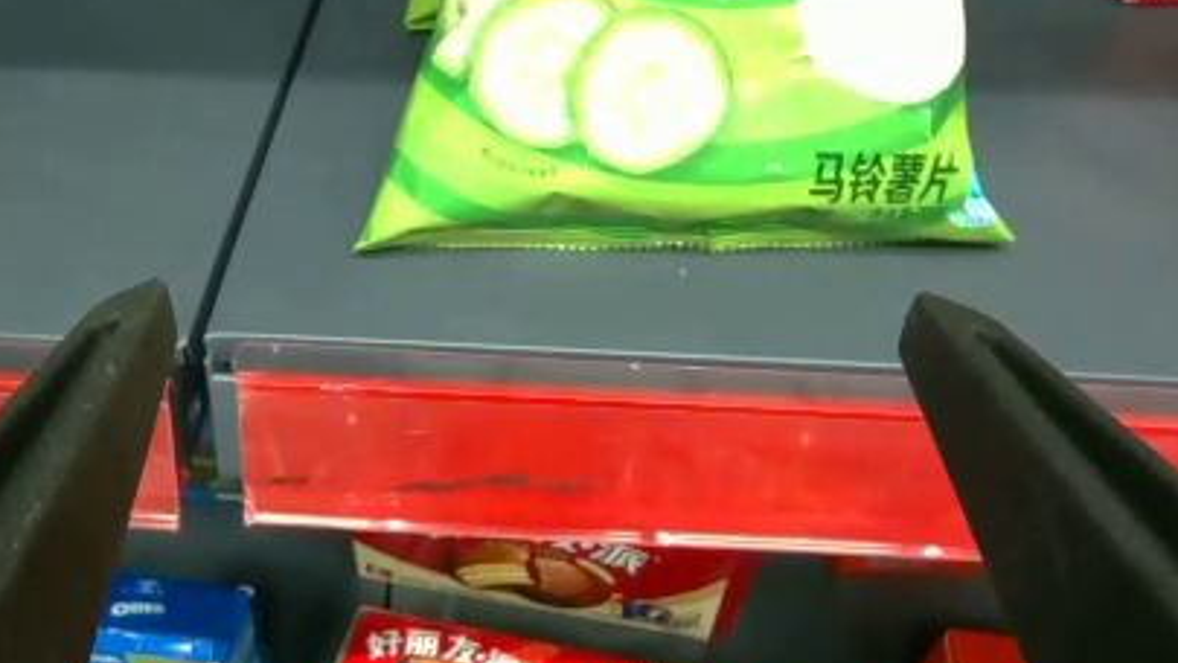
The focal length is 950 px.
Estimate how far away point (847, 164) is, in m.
0.22
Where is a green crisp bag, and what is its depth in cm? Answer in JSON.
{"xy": [693, 88], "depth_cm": 21.7}
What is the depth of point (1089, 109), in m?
0.29
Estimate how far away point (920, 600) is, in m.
0.59
